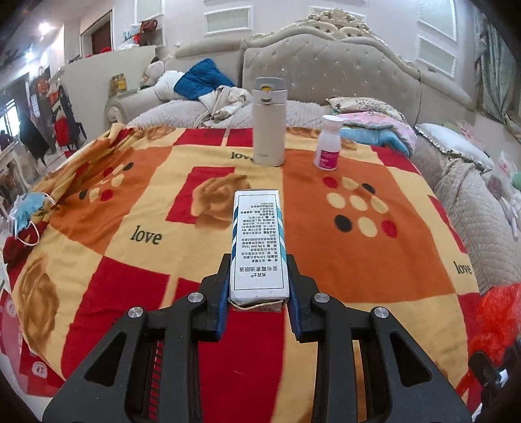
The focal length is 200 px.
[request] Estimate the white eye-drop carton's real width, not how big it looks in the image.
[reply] 28 mm.
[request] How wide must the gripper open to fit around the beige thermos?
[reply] 61 mm.
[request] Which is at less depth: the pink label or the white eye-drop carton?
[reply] The white eye-drop carton.
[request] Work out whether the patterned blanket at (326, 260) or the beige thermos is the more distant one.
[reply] The beige thermos.
